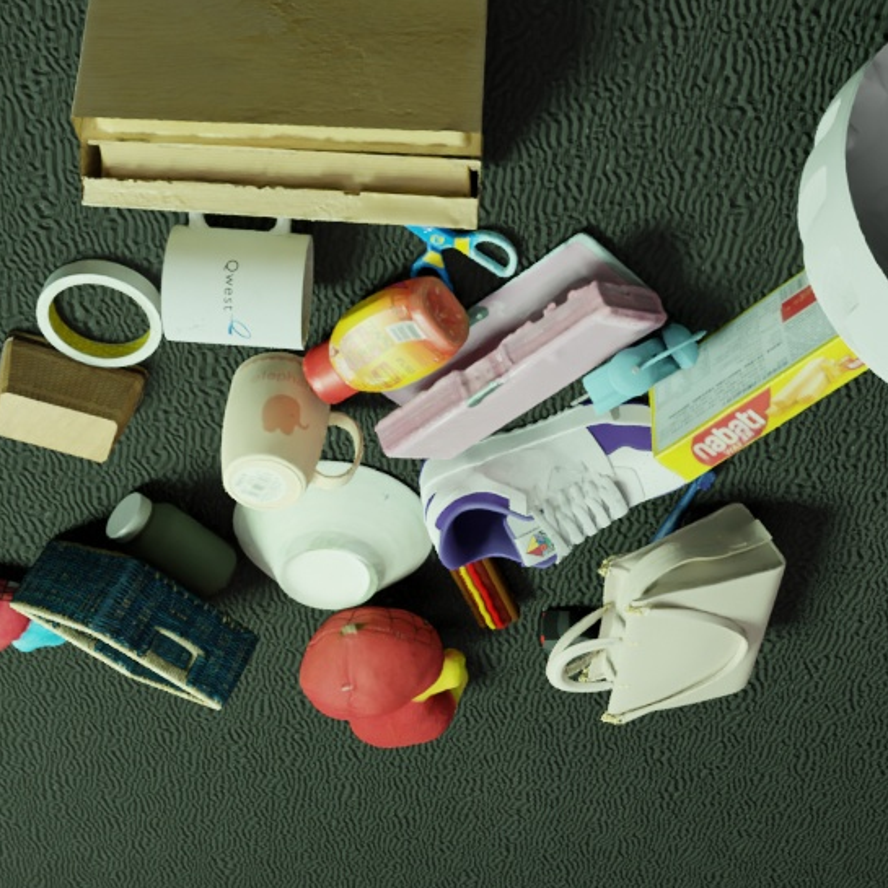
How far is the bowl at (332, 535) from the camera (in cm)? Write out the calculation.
Edges: (265, 574), (416, 493)
Physical size ~ 14.9 cm
Size in the image = sqrt((416 - 265)**2 + (574 - 493)**2) = 171 px
Focal length ~ 1500 px
Distance = focal length * physical size / size in the image = 1500 * 14.9 / 171 = 130.7 cm
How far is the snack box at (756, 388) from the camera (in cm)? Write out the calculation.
Edges: (652, 448), (833, 329)
Physical size ~ 16.2 cm
Size in the image = sqrt((833 - 652)**2 + (448 - 329)**2) = 217 px
Distance = focal length * physical size / size in the image = 1500 * 16.2 / 217 = 112.0 cm
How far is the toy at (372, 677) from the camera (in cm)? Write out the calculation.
Edges: (298, 677), (467, 677)
Physical size ~ 15.3 cm
Size in the image = 467 - 298 = 169 px
Distance = focal length * physical size / size in the image = 1500 * 15.3 / 169 = 135.8 cm
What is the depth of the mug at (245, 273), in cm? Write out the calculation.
Edges: (161, 281), (313, 281)
Physical size ~ 10.9 cm
Size in the image = 313 - 161 = 152 px
Distance = focal length * physical size / size in the image = 1500 * 10.9 / 152 = 107.6 cm
